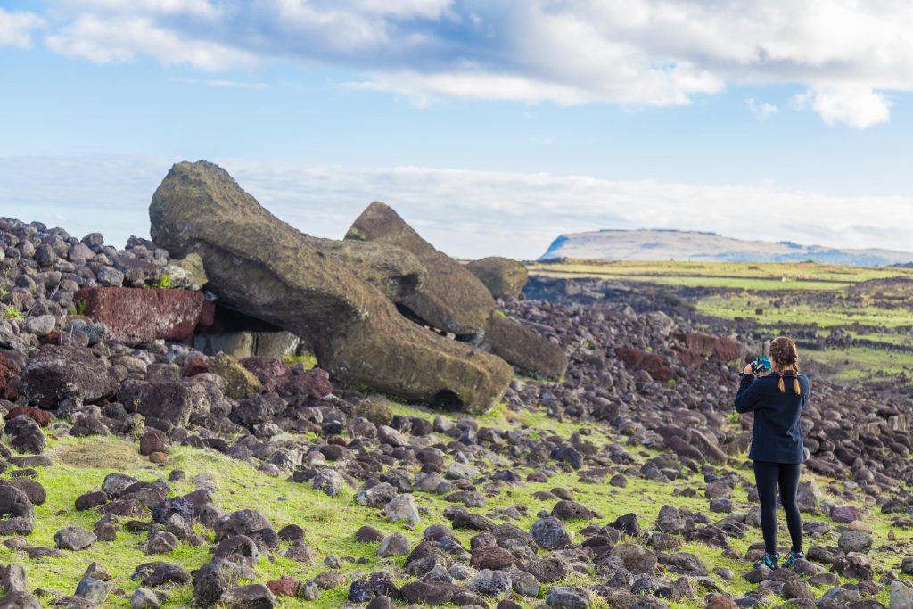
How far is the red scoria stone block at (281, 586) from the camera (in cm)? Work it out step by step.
Edges: (266, 584), (300, 587)
Physical span ≈ 22.5 cm
Span in pixels = √((300 − 266)² + (587 − 584)²) = 34 px
Focal length ≈ 880 px
Depth = focal length × physical span ÷ span in pixels = 880 × 22.5 ÷ 34 = 582.4 cm
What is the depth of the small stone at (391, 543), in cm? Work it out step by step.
Edges: (377, 548), (409, 548)
Physical span ≈ 24.5 cm
Span in pixels = 409 − 377 = 32 px
Depth = focal length × physical span ÷ span in pixels = 880 × 24.5 ÷ 32 = 673.8 cm
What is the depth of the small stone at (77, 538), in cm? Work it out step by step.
Edges: (53, 538), (96, 538)
Physical span ≈ 30.4 cm
Span in pixels = 96 − 53 = 43 px
Depth = focal length × physical span ÷ span in pixels = 880 × 30.4 ÷ 43 = 622.1 cm
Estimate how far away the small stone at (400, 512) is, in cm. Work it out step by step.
Edges: (384, 510), (418, 510)
Physical span ≈ 30.9 cm
Span in pixels = 418 − 384 = 34 px
Depth = focal length × physical span ÷ span in pixels = 880 × 30.9 ÷ 34 = 799.8 cm
